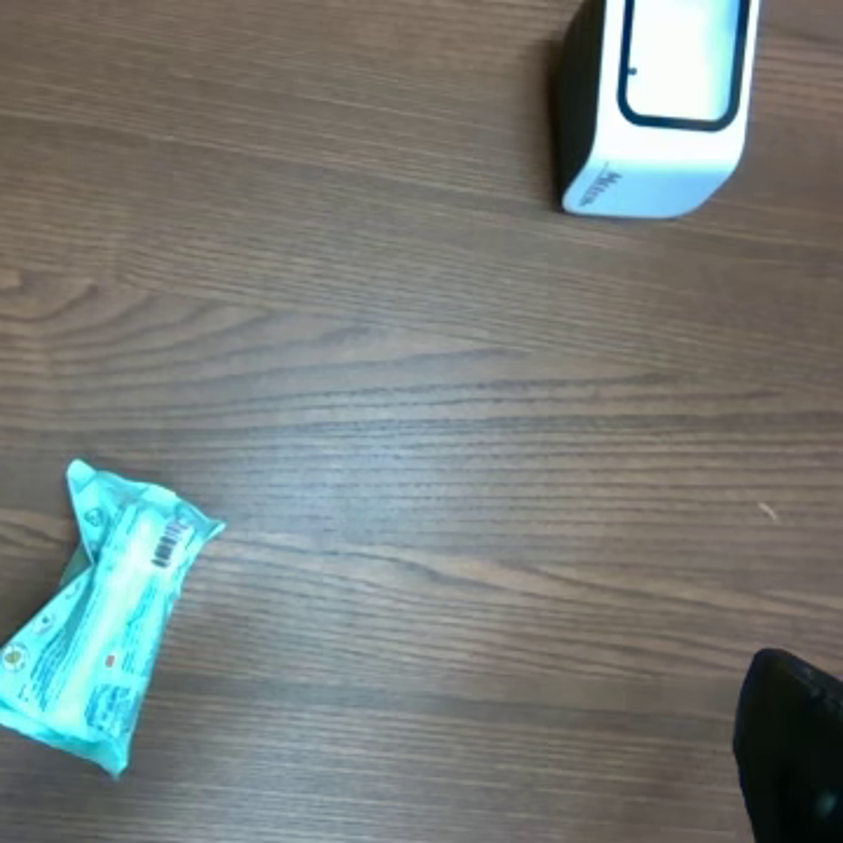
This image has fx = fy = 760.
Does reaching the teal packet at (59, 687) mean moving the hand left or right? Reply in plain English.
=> My answer: left.
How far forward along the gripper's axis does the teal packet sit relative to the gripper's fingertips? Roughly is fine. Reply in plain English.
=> I'd say 18 cm.
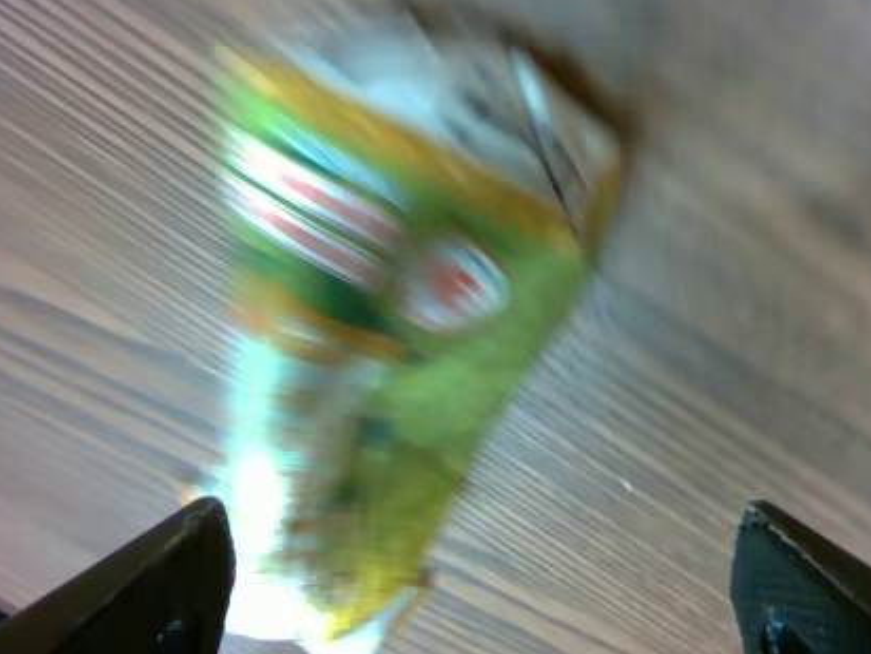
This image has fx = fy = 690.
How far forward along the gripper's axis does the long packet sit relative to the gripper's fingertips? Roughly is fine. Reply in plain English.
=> I'd say 3 cm.
